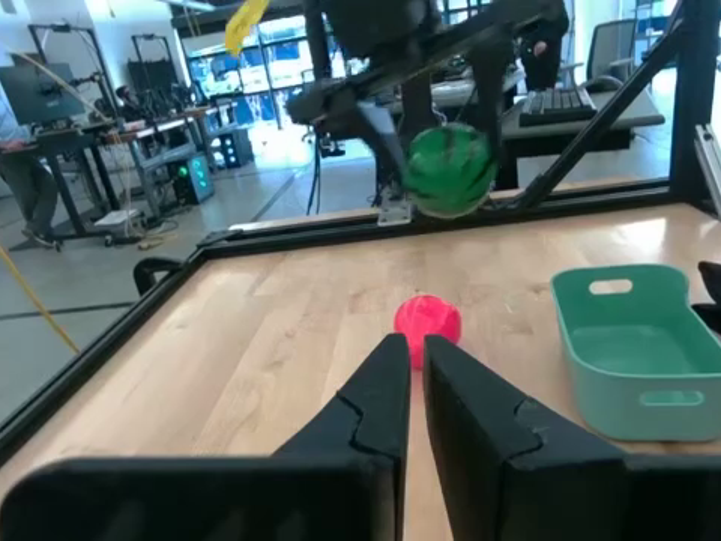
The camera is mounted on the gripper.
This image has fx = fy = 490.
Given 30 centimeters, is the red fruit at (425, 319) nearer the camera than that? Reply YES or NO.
NO

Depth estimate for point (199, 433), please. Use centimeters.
Roughly 39.5 centimeters from the viewpoint.

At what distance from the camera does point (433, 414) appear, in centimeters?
9.1 centimeters, roughly.

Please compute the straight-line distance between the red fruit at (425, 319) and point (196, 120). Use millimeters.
That's roughly 5052 millimeters.

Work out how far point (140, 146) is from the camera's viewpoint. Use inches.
That's 177.8 inches.

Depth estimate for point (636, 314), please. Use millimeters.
Depth: 414 millimeters.

